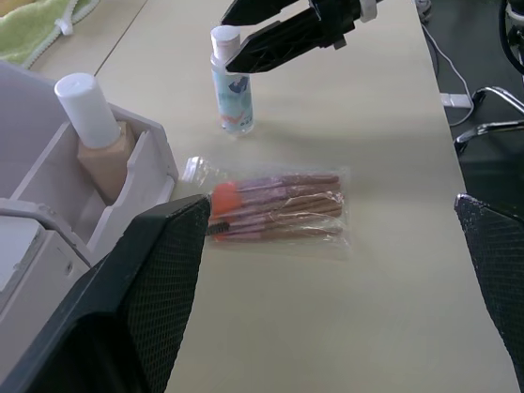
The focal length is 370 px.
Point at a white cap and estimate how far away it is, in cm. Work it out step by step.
Pixel: (78, 91)
Opposite edges: (69, 75), (107, 145)
Apparent size = sqrt((107 - 69)**2 + (145 - 75)**2) = 80 px
Physical size ~ 4.9 cm
Distance = focal length * physical size / apparent size = 370 * 4.9 / 80 = 22.7 cm
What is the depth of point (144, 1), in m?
0.515
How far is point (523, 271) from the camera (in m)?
0.072
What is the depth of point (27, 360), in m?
0.052
